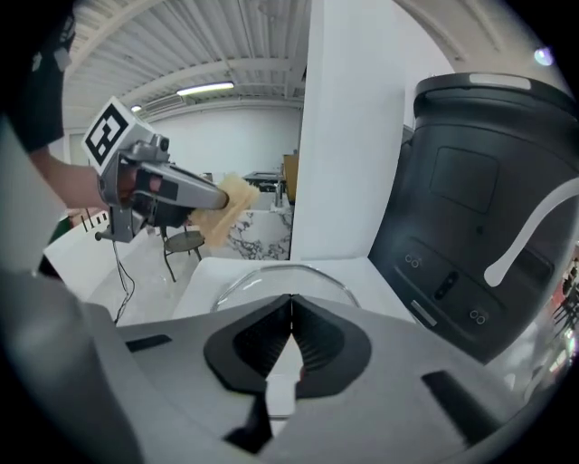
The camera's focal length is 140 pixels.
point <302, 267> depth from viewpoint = 0.35 m
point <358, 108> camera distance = 0.24 m
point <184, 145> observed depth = 3.16 m
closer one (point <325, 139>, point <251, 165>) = point <325, 139>
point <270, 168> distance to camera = 3.74 m
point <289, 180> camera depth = 1.46 m
